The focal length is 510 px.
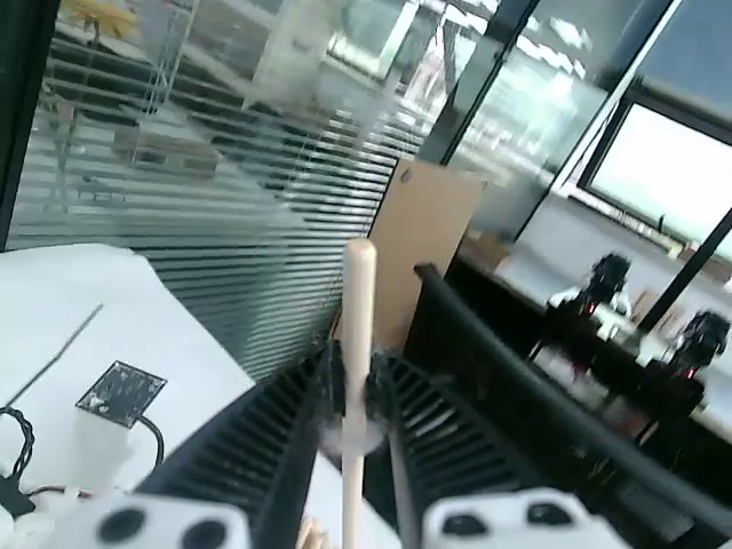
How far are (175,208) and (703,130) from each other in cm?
190.4

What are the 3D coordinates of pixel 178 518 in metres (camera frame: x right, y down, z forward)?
(-0.028, 0.034, 0.072)

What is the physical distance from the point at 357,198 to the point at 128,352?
691mm

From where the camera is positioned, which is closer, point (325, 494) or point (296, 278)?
point (325, 494)

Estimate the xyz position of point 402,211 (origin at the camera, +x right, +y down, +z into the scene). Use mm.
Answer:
(55, -144, 1157)

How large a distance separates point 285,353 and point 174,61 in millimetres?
744

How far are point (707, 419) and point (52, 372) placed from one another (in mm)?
1445

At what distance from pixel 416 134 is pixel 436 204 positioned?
171 millimetres

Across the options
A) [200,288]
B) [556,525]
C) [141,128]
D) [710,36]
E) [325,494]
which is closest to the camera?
[556,525]

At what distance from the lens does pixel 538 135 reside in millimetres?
1682

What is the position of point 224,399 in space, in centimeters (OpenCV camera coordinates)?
(-17.2, 14.0, 58.1)

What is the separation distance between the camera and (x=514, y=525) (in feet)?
0.24

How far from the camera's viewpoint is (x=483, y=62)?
1.26 m

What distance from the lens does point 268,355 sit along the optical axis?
123.0 cm

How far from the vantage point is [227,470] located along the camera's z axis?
3.42 inches

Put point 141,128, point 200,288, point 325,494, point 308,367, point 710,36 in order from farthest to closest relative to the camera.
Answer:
point 710,36 > point 200,288 > point 141,128 > point 325,494 > point 308,367

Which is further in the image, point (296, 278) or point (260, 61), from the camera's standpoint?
point (296, 278)

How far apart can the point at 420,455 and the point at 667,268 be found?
2.03 metres

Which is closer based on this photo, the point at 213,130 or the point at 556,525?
the point at 556,525

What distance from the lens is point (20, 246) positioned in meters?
0.67

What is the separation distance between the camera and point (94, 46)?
0.63m

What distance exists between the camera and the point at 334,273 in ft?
4.12

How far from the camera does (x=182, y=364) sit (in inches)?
23.49
